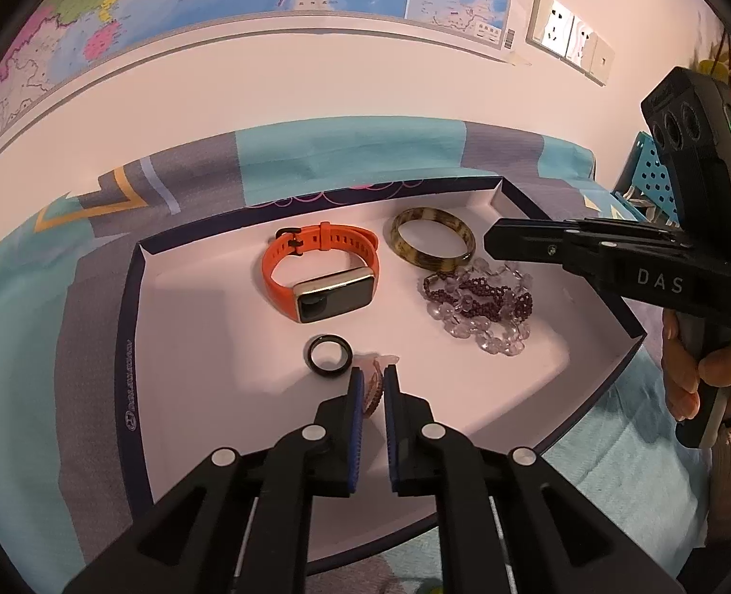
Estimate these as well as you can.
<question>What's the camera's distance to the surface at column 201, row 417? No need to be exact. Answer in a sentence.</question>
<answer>The estimated depth of the surface at column 201, row 417 from the camera is 12 cm.</answer>
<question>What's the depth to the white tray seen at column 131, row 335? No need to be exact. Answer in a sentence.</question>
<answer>The camera sees the white tray seen at column 131, row 335 at a depth of 12 cm.</answer>
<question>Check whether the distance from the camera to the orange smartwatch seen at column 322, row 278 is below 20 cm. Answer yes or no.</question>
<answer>yes</answer>
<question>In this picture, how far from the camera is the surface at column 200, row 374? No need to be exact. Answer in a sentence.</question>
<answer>Seen from the camera, the surface at column 200, row 374 lies at a depth of 13 cm.</answer>
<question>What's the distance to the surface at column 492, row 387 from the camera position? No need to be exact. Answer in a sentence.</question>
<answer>The estimated depth of the surface at column 492, row 387 from the camera is 14 cm.</answer>
